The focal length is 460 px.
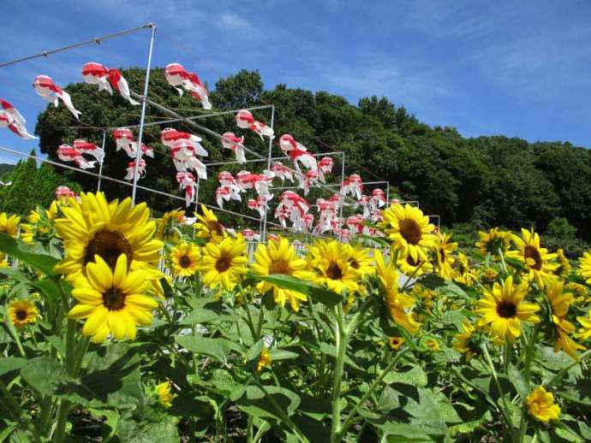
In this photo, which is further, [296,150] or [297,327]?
[296,150]

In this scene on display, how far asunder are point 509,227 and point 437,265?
4560 cm

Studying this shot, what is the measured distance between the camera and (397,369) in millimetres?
1462

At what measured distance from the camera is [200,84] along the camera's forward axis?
5.08 metres

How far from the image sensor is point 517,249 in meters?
1.90

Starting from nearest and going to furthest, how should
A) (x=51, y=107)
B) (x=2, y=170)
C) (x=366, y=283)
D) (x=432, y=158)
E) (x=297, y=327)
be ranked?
(x=366, y=283) → (x=297, y=327) → (x=2, y=170) → (x=51, y=107) → (x=432, y=158)

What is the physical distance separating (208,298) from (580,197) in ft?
171

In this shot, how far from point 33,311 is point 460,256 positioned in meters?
1.99

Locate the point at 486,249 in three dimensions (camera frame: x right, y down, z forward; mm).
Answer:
(840, 123, 2029)

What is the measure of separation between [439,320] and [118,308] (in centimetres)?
169

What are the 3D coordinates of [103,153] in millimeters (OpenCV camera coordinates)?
(-2912, -1031, 6973)

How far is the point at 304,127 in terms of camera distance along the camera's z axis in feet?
109

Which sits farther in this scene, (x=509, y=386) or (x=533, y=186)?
(x=533, y=186)

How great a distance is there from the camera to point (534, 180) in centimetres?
4509

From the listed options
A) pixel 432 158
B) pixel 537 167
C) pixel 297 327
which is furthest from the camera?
pixel 537 167

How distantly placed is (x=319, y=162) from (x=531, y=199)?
41.2 metres

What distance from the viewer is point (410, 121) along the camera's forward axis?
5072cm

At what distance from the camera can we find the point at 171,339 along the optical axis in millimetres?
1335

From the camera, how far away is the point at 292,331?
1.76m

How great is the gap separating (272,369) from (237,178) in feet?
23.8

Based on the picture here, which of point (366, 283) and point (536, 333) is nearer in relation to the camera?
point (366, 283)

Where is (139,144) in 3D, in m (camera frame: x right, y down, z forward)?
(-1.67, -0.83, 4.93)

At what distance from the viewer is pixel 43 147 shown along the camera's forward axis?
24.7m
